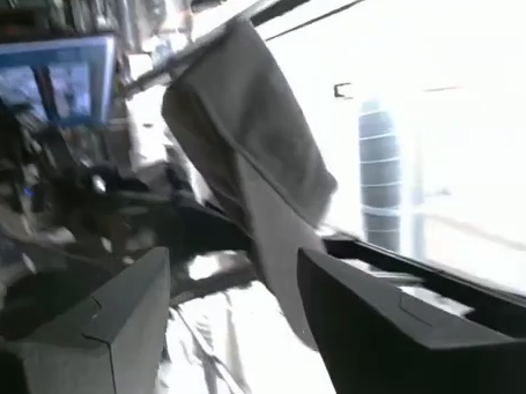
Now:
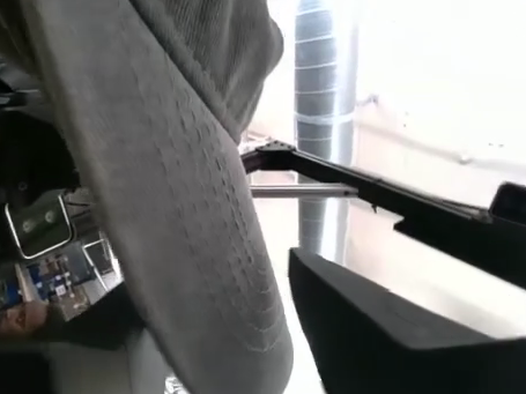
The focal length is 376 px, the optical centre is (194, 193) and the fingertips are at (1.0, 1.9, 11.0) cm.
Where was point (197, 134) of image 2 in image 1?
[296, 227]
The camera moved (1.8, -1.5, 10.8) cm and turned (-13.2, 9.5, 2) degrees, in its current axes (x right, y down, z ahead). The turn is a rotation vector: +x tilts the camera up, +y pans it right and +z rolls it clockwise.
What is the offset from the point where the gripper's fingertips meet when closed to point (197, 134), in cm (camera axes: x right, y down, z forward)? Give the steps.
Match in image 1: (296, 227)
Lens distortion: small
With the camera's turn undone = (296, 227) rotated by (13.2, -9.5, -2) degrees = (231, 138)
Disparity in x = 231 - 197 = 34 px
Pixels from centre = 231 - 194 = 37 px
Depth = (focal length * move right - pixels from centre * move ahead) / disparity = (376 * 1.8 - 37 * 10.8) / 34 = (676.8 - 399.6) / 34 = 277.2 / 34 = 8.2 cm
Right of the camera = (x - centre x) * depth / focal length = (197 - 194) * 8.2 / 376 = 0.1 cm
Down from the camera = (y - centre y) * depth / focal length = (134 - 193) * 8.2 / 376 = -1.3 cm
Offset = (right, down, depth) - fingertips = (0.1, -1.3, 8.2) - (1.0, 1.9, 11.0) = (-0.9, -3.2, -2.8) cm
Would the fingertips close on that exact spot? no
